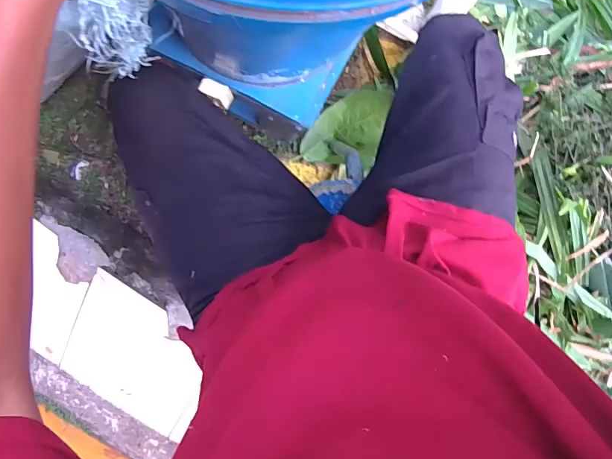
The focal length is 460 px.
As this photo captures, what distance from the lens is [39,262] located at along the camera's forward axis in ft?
2.862

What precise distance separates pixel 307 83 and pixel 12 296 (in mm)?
504

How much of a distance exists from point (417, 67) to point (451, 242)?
0.255 m

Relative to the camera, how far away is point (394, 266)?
40.6cm

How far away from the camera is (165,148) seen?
1.634 feet

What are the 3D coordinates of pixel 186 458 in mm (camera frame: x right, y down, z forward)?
(-79, 146, 261)

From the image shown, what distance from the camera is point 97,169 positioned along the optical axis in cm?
103.7

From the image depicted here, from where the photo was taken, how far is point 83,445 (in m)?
0.894

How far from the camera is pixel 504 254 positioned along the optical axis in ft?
1.481

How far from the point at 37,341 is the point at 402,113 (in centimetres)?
94.5

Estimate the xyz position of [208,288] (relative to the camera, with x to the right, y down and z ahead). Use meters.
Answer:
(-0.111, 0.067, 0.509)

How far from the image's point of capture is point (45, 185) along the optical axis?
0.966 metres

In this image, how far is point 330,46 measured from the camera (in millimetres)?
528

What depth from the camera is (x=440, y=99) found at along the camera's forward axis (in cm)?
53.2

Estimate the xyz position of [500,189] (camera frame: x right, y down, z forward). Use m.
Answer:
(0.221, -0.046, 0.488)
